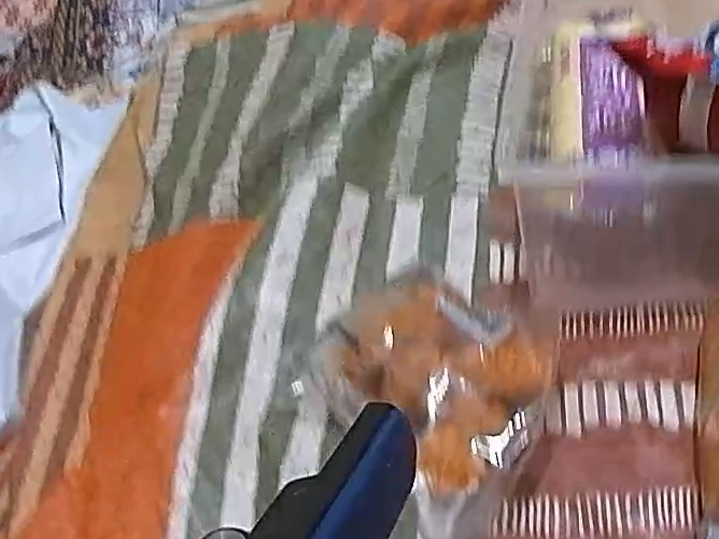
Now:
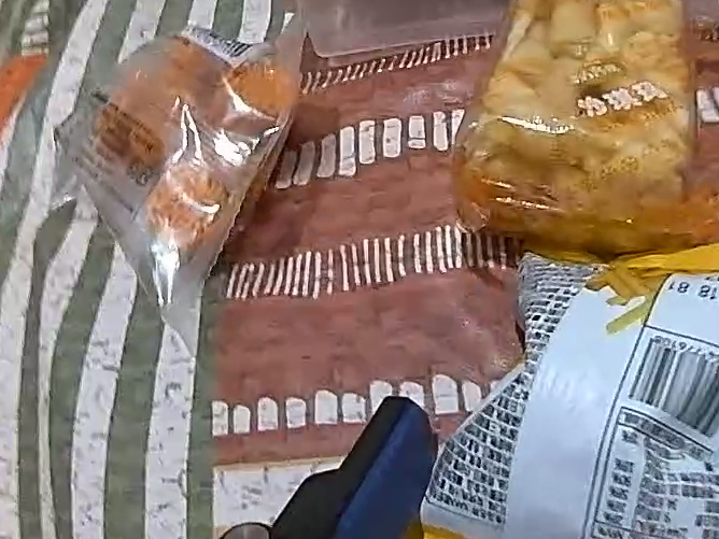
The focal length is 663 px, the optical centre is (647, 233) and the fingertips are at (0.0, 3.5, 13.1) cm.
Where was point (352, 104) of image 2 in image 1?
[573, 367]
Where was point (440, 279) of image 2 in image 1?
[660, 535]
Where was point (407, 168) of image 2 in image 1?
[628, 436]
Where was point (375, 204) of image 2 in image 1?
[602, 464]
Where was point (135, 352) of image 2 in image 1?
out of view
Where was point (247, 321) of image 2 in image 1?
out of view
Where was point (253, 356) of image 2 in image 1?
out of view
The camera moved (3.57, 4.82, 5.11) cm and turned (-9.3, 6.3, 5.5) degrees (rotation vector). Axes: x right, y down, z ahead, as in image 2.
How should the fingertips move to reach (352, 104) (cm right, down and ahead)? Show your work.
Match in image 1: (573, 367)
Lens distortion: too large to triangulate
Depth by eye ≈ 17.2 cm
Right of the camera ≈ -8.3 cm
Down from the camera ≈ -3.6 cm
From the fingertips = (right, down, depth) − fingertips = (-8.3, -3.6, 17.2) − (0.0, 3.5, 13.1) = (-8.3, -7.1, 4.1) cm
Between the fingers? no
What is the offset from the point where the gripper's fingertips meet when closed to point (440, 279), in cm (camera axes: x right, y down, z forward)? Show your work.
Match in image 1: (660, 535)
Lens distortion: large, but it has little effect on this depth
With the camera's turn undone = (660, 535) rotated by (9.3, -6.3, -5.5) degrees = (611, 414)
Disparity in x = 611 − 440 = 171 px
Pixels from centre = 611 − 647 = -36 px
Depth = (focal length × move right − pixels from centre × move ahead) ÷ disparity = (663 × 3.57 − (-36) × 5.11) ÷ 171 = (2366.91 − (-183.96)) ÷ 171 = 2550.87 ÷ 171 = 14.9 cm
Right of the camera ≈ -4.8 cm
Down from the camera ≈ 1.1 cm
From the fingertips = (right, down, depth) − fingertips = (-4.8, 1.1, 14.9) − (0.0, 3.5, 13.1) = (-4.8, -2.4, 1.8) cm
Between the fingers? no
